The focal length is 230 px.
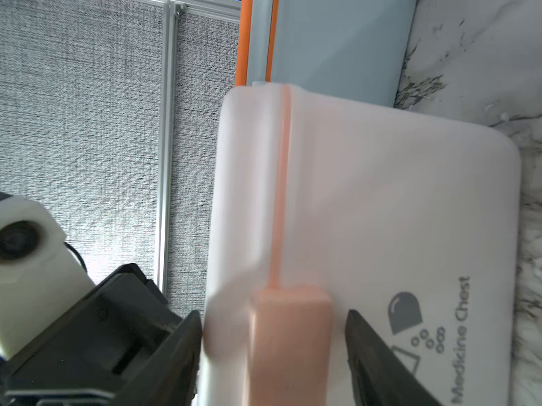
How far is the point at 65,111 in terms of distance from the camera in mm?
667

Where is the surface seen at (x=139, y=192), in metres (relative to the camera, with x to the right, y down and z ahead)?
(-0.418, -0.033, 0.735)

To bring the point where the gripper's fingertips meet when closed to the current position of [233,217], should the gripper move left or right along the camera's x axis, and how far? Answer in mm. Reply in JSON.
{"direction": "left", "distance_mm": 18}

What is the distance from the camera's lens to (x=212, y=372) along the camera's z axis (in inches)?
3.70

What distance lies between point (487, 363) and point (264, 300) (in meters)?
0.114

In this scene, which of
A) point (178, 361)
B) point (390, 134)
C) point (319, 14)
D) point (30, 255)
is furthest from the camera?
point (319, 14)

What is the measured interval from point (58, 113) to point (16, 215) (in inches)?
30.43

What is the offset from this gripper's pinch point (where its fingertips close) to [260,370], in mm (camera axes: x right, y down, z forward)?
(-6, 8, -13)

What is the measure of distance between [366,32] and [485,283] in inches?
8.00

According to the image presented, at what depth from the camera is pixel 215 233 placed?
9.4cm

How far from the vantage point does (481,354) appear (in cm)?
10.7

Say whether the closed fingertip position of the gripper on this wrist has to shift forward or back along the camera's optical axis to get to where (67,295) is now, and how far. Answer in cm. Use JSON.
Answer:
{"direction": "forward", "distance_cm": 4.7}

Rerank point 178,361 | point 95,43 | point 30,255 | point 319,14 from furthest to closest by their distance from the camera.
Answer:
point 95,43
point 319,14
point 30,255
point 178,361

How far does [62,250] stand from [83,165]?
72.6 centimetres

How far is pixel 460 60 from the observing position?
148 millimetres

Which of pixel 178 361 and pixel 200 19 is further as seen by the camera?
pixel 200 19

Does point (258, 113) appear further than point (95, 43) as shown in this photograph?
No

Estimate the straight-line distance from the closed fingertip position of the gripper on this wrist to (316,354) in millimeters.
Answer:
18

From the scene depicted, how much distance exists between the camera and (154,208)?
74.9 centimetres

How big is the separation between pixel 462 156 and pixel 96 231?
906 millimetres

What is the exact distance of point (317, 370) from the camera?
0.283 feet

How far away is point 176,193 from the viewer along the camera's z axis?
752mm

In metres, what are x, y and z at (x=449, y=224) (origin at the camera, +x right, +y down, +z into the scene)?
(0.081, 0.009, 0.102)

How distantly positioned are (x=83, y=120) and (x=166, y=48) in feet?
1.036

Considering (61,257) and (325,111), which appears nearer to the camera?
(325,111)

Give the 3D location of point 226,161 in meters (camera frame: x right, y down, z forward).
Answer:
(-0.018, -0.016, 0.092)

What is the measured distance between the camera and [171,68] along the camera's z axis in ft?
2.254
